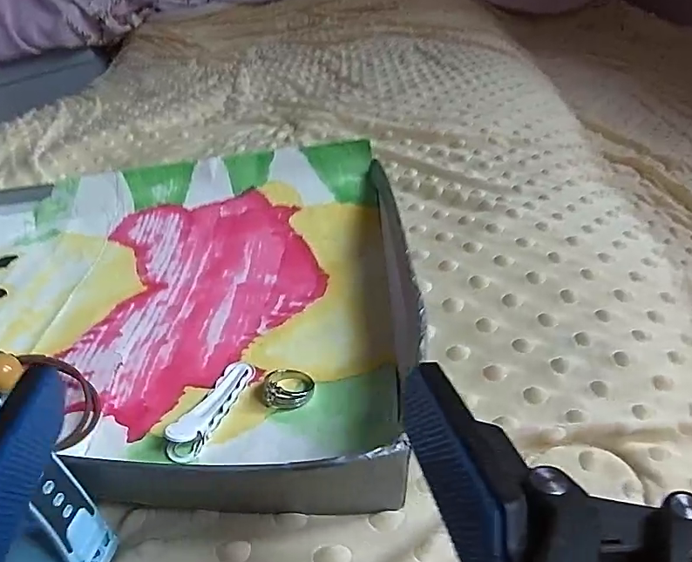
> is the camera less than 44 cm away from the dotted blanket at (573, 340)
Yes
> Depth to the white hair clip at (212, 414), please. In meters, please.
Roughly 0.203 m
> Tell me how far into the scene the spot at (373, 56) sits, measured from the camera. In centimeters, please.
Roughly 74.6 cm
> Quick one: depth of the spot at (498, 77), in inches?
Roughly 22.9 in
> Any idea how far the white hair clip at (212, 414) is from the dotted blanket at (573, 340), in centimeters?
Roughly 16.3 cm
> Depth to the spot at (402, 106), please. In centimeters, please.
Roughly 52.3 cm
